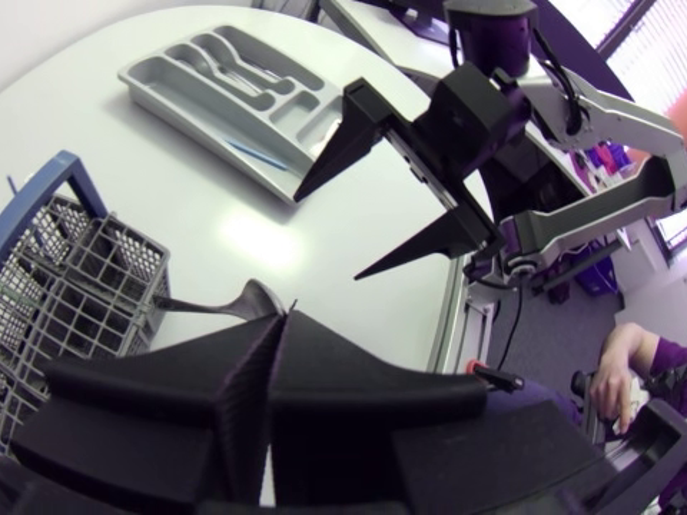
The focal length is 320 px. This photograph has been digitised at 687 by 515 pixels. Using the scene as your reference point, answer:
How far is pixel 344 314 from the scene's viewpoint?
41.2 centimetres

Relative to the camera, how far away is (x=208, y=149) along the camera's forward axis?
424 millimetres

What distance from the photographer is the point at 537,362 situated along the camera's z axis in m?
1.655

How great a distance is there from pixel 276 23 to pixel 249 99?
1.319 ft

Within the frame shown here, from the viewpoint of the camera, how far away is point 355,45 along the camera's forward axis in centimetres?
77.9

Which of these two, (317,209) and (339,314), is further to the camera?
(317,209)

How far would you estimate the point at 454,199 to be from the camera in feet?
0.682

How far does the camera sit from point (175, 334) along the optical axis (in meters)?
0.311

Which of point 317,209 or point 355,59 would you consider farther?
point 355,59

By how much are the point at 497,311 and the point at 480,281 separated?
0.099 meters

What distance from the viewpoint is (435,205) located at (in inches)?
23.10

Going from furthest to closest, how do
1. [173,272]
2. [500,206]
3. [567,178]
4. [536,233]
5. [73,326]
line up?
1. [500,206]
2. [567,178]
3. [536,233]
4. [173,272]
5. [73,326]

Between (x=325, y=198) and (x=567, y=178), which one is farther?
(x=567, y=178)

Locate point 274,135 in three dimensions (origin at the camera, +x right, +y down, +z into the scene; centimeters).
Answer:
(-9.9, -18.0, 44.4)

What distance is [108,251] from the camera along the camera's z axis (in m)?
0.215

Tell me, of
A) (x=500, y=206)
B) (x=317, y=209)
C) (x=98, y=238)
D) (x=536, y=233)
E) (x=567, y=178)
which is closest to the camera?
(x=98, y=238)

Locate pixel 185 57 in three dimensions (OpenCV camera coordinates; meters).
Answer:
(-0.273, -0.355, 0.446)

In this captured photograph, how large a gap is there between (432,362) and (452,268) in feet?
0.547

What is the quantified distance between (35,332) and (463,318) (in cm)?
49.6

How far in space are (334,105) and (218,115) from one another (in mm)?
222

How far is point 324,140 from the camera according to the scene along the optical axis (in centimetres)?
52.6

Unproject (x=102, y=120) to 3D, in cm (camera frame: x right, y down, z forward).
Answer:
(-36.5, -20.7, 36.3)

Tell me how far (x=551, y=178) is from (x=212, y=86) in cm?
197.6
